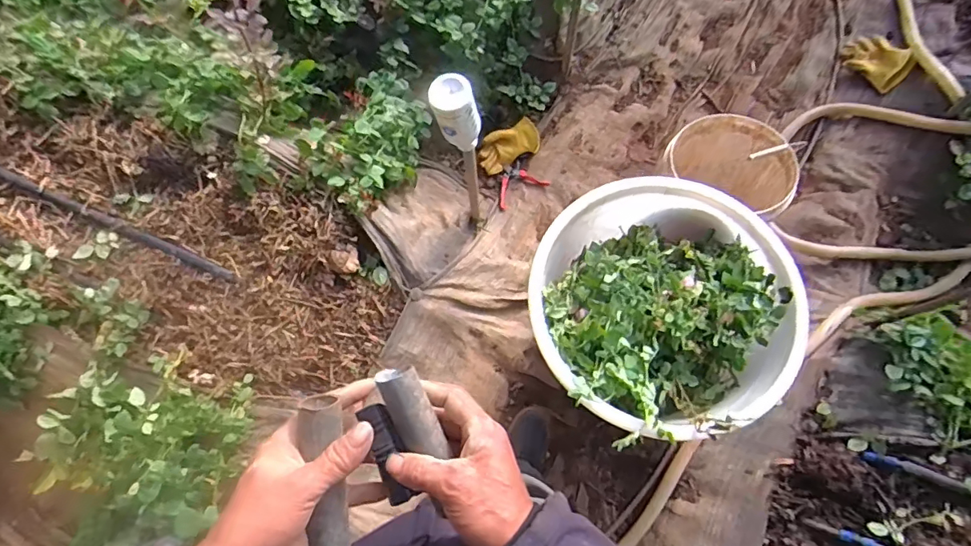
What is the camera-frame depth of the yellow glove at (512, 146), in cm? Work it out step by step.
Opposite edges: (478, 162), (537, 129)
Physical size across the line of sight ~ 20.0 cm
Size in the image = sqrt((537 - 478)**2 + (162 - 129)**2) = 68 px
Focal length ~ 510 px
Depth = focal length * physical size / size in the image = 510 * 20.0 / 68 = 150.0 cm
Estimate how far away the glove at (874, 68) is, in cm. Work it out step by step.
Opposite edges: (848, 41), (899, 83)
Physical size across the line of sight ~ 18.8 cm
Size in the image = sqrt((899 - 848)**2 + (83 - 41)**2) = 66 px
Depth = focal length * physical size / size in the image = 510 * 18.8 / 66 = 145.3 cm
